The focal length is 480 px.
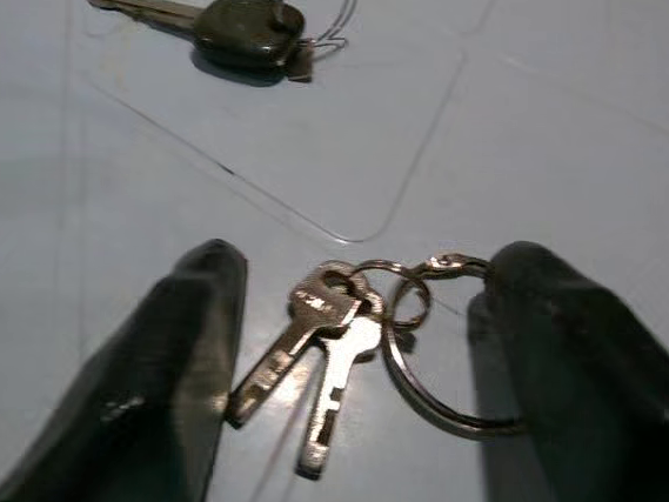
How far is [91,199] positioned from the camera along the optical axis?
0.115 m

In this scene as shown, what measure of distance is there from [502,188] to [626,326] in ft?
0.236

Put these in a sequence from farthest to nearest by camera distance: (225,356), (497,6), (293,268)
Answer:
1. (497,6)
2. (293,268)
3. (225,356)

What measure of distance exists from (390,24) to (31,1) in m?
0.123

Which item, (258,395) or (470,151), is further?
(470,151)

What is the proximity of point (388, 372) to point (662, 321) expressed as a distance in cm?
7.0

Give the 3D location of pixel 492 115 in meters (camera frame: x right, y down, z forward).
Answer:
(0.051, -0.044, 0.153)

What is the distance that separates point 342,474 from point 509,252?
0.059 meters

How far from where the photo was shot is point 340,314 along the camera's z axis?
0.104 m

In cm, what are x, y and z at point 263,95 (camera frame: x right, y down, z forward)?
(-2.2, -4.7, 14.2)

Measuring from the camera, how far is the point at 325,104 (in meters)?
0.144

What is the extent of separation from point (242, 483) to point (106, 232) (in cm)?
6.4

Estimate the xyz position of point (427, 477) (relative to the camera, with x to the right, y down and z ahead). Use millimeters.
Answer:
(17, 43, 91)

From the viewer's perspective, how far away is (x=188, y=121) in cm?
13.3

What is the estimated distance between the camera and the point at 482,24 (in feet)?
0.599

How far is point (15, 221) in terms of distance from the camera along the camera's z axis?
108 mm

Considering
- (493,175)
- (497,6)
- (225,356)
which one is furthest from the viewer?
(497,6)

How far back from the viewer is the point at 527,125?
15.2 cm

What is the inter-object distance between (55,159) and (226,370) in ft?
0.246

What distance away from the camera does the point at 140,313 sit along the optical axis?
0.259ft

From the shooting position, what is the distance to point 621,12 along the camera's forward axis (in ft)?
0.670

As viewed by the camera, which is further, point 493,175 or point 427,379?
point 493,175

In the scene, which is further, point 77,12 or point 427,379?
point 77,12
